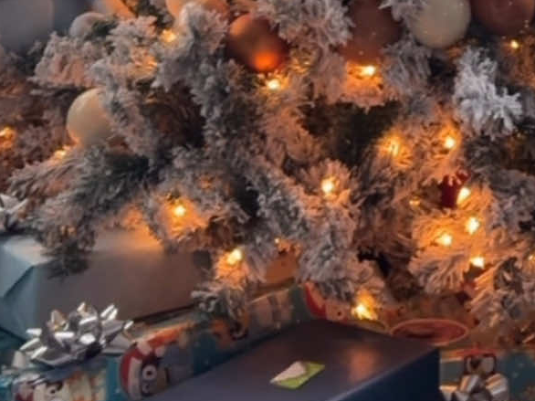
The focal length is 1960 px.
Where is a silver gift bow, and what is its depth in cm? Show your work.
Location: (74, 338)
Opposite edges: (16, 353), (130, 322)
Size in pixels = √((130 − 16)² + (353 − 322)²) = 118 px
True size ≈ 11.1 cm
Depth = focal length × true size ÷ size in pixels = 1960 × 11.1 ÷ 118 = 184.4 cm
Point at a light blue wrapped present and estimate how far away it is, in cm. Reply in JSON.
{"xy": [99, 285], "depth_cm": 201.3}
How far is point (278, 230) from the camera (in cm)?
201.6
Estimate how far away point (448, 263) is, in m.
2.04
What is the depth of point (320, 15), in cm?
203.5
